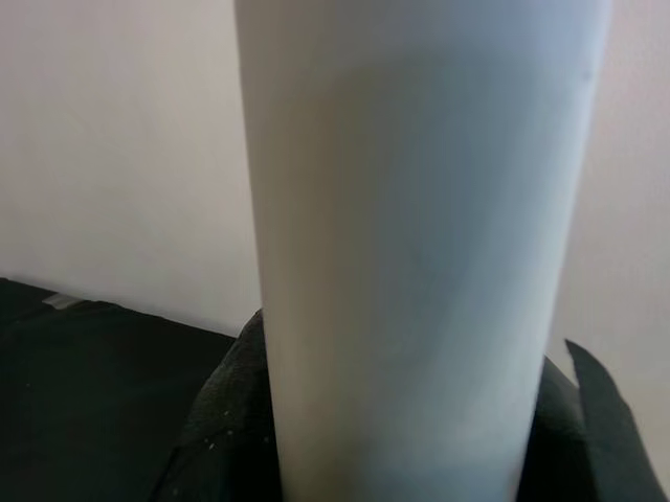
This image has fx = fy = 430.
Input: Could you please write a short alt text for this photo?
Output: Close-up of a smooth, pale, column-like object in front of a plain light background.
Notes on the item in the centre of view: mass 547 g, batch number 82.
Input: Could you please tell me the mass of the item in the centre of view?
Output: 547 g
Input: What's the straight distance from the point seen at column 420, row 260 over to the point at column 612, row 397 (metres)? Just the number.
Output: 0.039
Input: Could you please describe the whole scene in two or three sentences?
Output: A smooth, pale grey-white object with a rounded, column-like look stands upright very close to the camera and fills the middle of the view. Dark shapes, probably parts of the gripper, show on either side of its lower part. Behind it are a plain pale background and a dark surface at the lower left.
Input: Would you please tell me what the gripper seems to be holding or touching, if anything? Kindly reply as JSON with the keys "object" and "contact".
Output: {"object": "smooth pale grey-white column-like object", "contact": "appears to be between the dark gripper parts, but contact is not clearly visible"}
